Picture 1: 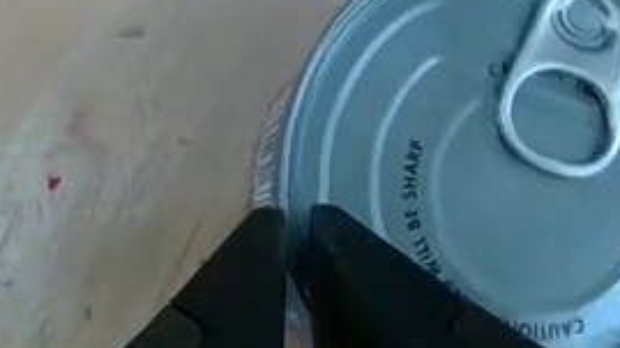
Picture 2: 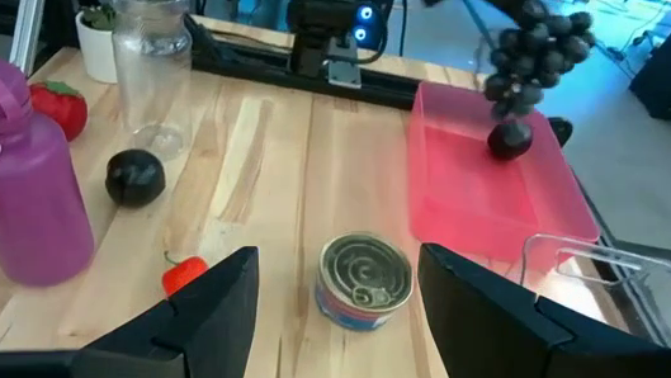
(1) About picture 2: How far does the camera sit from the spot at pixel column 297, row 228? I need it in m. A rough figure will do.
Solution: 0.44
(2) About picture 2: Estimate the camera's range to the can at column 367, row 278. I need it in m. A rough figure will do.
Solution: 0.36
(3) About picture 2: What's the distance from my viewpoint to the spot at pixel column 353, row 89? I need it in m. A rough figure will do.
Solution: 0.64
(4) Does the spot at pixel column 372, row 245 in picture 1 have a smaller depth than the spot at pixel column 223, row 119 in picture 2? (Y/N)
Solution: Y
